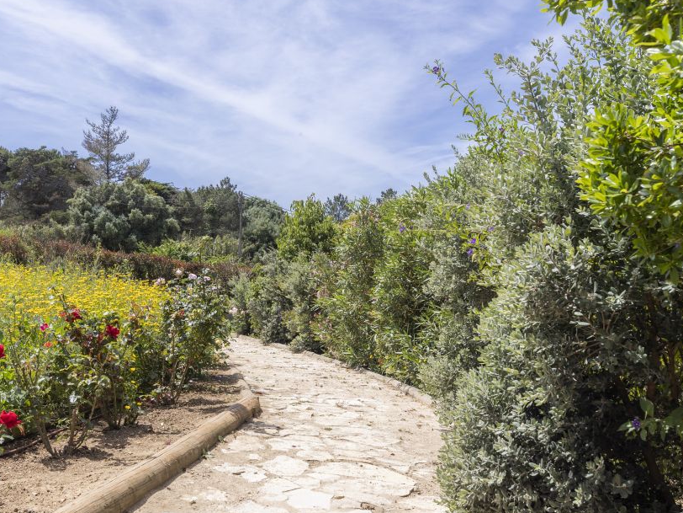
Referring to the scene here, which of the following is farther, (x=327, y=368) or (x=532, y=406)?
(x=327, y=368)

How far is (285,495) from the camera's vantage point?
13.6 ft

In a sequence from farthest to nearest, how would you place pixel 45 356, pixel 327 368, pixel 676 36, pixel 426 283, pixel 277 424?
pixel 327 368, pixel 426 283, pixel 277 424, pixel 45 356, pixel 676 36

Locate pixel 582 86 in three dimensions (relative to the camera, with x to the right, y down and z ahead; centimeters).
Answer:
(137, -97, 372)

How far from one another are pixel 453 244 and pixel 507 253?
259 centimetres

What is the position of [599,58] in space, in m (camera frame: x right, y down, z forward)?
(1.55, -1.20, 3.97)

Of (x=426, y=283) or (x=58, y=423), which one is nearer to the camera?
(x=58, y=423)

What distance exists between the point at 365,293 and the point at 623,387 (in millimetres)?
6925

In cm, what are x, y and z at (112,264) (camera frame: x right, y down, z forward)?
(-713, 23, 1831)

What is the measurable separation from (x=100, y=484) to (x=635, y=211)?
3255 millimetres

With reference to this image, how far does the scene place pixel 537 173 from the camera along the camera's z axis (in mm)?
3518

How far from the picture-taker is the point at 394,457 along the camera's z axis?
17.2 feet

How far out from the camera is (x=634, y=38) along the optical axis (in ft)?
9.22

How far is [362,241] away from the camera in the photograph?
10280 millimetres

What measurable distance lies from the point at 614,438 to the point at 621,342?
1.98 feet

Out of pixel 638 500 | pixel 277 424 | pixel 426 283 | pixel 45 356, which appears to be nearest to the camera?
pixel 638 500

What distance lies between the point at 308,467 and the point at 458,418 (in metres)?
1.76

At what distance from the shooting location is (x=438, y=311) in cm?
735

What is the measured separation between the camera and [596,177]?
2593mm

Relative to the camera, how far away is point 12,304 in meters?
6.11

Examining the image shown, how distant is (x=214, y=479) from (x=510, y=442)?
220 centimetres

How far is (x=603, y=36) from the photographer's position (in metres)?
4.00

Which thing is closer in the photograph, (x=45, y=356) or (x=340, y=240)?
(x=45, y=356)
